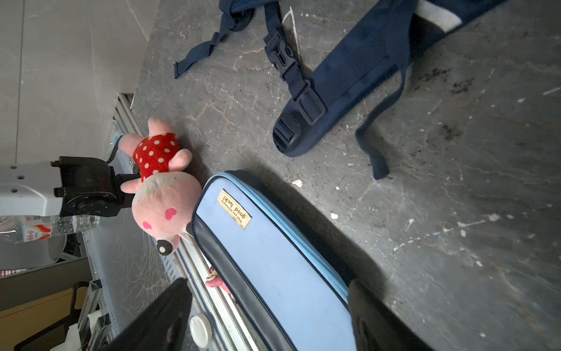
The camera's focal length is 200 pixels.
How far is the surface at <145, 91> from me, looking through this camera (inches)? Approximately 18.0 in.
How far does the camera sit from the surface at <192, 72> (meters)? It's about 0.351 m away.
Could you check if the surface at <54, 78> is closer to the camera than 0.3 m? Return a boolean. False
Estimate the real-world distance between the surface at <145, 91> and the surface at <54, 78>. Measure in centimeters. I'd say 21.7 cm.
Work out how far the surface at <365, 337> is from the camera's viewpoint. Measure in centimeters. I'd estimate 7.9 cm.
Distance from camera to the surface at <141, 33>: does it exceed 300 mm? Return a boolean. True
